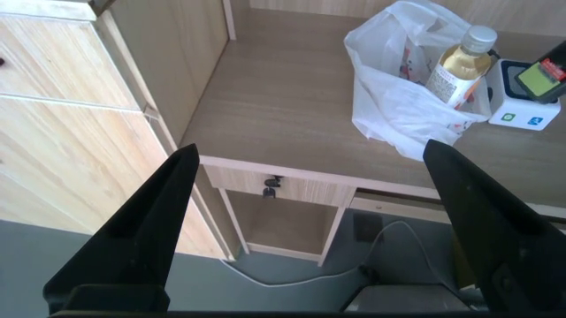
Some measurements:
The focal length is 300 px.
Across, is the white cap bigger than 2 centimetres?
yes
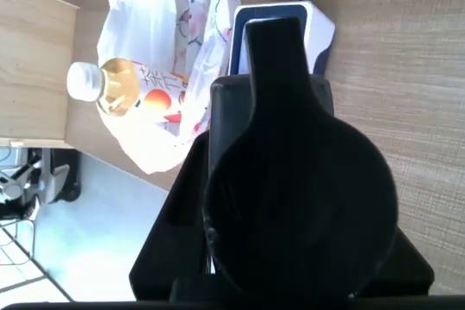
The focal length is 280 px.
Across, is the bottle bigger than 10 centimetres?
no
